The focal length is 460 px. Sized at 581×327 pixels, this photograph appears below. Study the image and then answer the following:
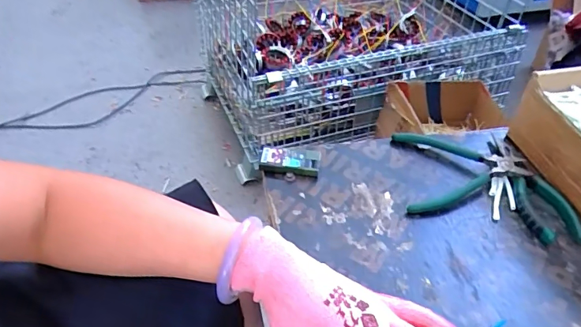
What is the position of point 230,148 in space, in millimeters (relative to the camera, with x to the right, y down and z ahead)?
(-183, -47, 1409)

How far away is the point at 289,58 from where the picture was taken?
4.492 ft

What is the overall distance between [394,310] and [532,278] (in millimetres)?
177

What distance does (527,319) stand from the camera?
1.312ft

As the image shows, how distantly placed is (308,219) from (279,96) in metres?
0.660

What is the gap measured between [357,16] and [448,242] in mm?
1330

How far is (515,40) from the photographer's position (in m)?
1.249

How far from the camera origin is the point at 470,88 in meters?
1.216

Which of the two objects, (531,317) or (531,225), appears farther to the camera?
(531,225)

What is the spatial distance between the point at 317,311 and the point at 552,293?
0.812 feet

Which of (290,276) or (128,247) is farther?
(128,247)

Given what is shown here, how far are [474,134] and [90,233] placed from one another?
0.452 metres

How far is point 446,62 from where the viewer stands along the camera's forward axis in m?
1.259

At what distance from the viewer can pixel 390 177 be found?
52.3 cm

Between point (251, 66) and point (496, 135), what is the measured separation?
2.427 ft

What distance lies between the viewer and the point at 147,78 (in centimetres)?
171.7

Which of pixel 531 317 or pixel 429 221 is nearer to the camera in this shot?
pixel 531 317

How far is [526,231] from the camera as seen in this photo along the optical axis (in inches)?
18.61

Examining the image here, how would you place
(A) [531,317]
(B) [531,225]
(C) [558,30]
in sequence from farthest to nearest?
(C) [558,30] → (B) [531,225] → (A) [531,317]

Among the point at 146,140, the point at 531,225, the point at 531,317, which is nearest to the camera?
the point at 531,317

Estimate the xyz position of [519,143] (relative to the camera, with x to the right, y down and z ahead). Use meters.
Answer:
(0.280, -0.025, 0.561)

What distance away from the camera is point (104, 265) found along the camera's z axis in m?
0.368

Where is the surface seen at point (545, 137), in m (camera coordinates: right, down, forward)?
(0.282, -0.029, 0.508)
